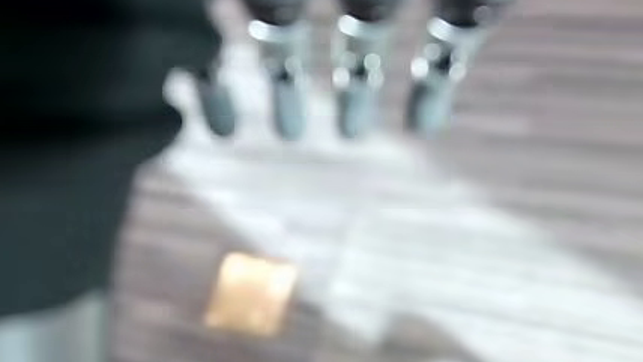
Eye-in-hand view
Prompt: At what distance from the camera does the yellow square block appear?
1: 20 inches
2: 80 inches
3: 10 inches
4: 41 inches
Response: 1

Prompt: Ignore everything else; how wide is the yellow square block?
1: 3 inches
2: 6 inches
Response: 1

